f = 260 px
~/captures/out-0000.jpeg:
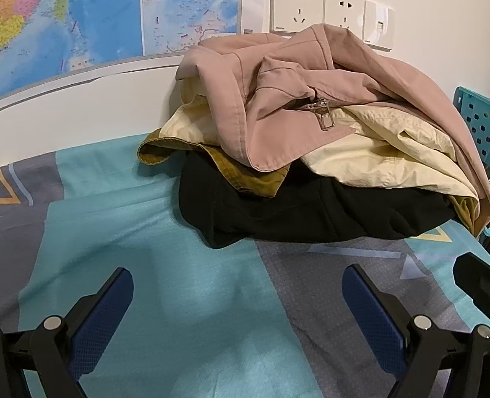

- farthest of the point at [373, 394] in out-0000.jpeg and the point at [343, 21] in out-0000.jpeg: point at [343, 21] in out-0000.jpeg
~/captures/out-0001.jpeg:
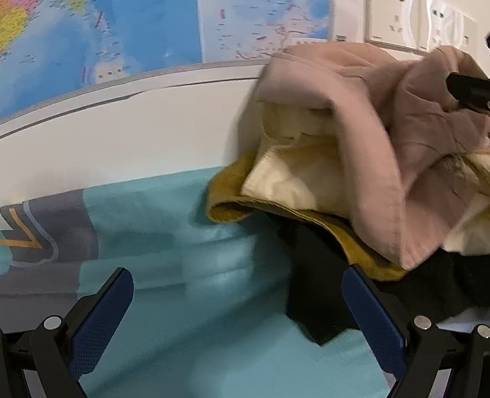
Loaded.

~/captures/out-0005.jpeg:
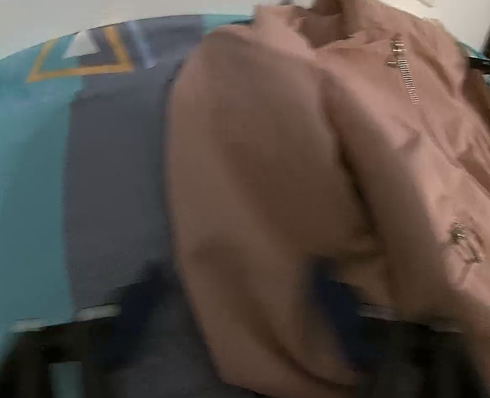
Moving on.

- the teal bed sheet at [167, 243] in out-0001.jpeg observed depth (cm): 25.5
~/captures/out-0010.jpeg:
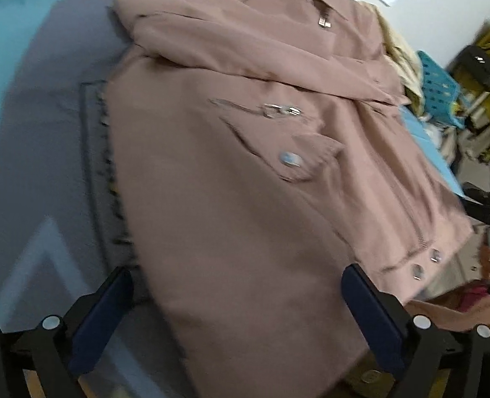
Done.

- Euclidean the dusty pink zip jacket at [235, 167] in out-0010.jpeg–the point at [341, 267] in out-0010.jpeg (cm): 8.3
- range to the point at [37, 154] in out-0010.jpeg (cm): 11.6
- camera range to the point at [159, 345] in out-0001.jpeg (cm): 17.5
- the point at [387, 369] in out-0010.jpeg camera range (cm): 6.4
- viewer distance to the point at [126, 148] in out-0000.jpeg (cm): 33.2
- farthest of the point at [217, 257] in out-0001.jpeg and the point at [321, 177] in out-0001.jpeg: point at [217, 257] in out-0001.jpeg
